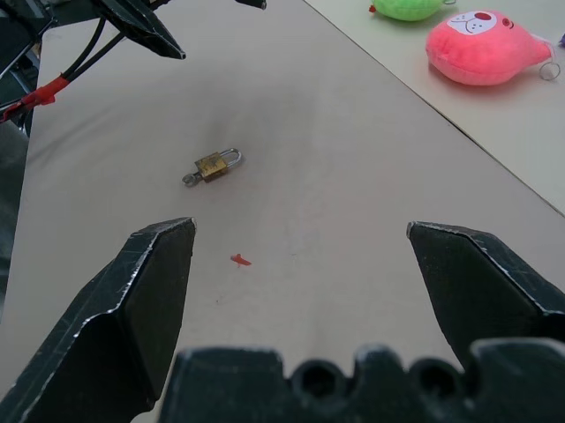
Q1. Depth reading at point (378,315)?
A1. ~8.4 in

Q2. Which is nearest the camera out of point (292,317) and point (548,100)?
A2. Point (292,317)

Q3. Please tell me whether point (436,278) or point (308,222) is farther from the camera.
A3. Point (308,222)

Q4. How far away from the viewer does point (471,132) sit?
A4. ~12.0 in

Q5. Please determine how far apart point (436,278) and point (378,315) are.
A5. ~5.3 in

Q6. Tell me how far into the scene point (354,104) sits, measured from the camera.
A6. ~13.7 in

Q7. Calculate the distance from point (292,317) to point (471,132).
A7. ~8.9 in

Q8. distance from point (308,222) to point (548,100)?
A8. ~10.1 in

